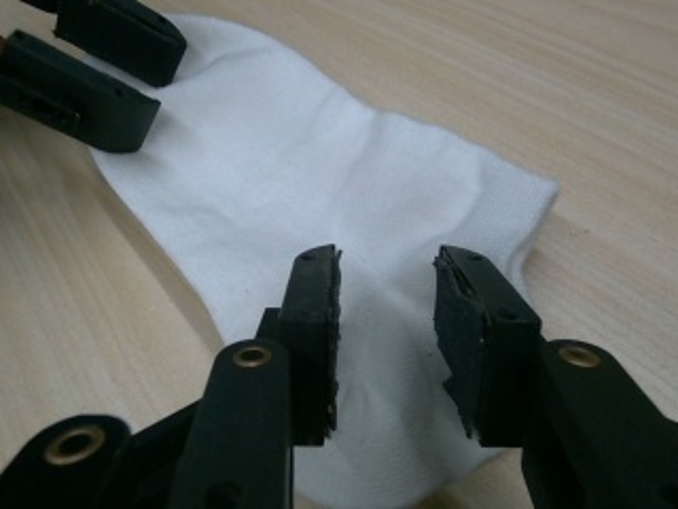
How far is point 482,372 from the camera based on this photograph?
69 millimetres

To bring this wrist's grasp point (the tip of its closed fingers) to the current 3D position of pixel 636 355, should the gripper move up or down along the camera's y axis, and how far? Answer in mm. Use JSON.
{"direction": "down", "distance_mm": 17}

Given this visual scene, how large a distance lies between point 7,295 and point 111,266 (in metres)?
0.034

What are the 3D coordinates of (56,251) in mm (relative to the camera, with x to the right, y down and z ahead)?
(-92, -1, 151)

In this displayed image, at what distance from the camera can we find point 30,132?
184mm

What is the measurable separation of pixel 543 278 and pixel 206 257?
0.292 ft

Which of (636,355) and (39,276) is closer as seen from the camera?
(636,355)

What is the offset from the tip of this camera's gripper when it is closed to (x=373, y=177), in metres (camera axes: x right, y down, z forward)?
(-0.001, -0.028, 0.014)

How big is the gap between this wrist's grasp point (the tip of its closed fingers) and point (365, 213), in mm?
19

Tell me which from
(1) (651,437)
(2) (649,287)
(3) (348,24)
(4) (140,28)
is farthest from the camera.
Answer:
(3) (348,24)

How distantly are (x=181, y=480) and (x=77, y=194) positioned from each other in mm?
146

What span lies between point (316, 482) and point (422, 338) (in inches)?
1.35

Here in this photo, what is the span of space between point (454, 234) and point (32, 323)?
126 millimetres

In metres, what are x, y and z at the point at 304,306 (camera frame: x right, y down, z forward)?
(-0.006, 0.008, 0.074)

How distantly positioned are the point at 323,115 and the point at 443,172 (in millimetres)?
53

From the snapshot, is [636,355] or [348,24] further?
[348,24]

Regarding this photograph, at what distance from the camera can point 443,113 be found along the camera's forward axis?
15.4cm

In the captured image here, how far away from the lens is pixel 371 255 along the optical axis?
110 millimetres

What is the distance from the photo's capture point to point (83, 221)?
156mm

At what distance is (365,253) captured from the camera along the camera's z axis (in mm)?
111

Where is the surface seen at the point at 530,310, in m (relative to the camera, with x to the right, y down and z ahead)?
(0.029, 0.009, 0.070)

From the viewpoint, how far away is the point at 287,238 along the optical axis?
125 mm

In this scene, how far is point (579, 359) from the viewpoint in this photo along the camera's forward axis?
0.211 ft

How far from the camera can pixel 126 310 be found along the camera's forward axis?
136 mm

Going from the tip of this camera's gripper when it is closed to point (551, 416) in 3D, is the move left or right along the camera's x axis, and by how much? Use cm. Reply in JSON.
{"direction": "right", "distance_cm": 1.7}

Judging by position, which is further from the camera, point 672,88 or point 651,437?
point 672,88

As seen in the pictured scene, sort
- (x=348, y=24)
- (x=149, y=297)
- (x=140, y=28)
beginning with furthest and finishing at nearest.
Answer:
1. (x=348, y=24)
2. (x=140, y=28)
3. (x=149, y=297)
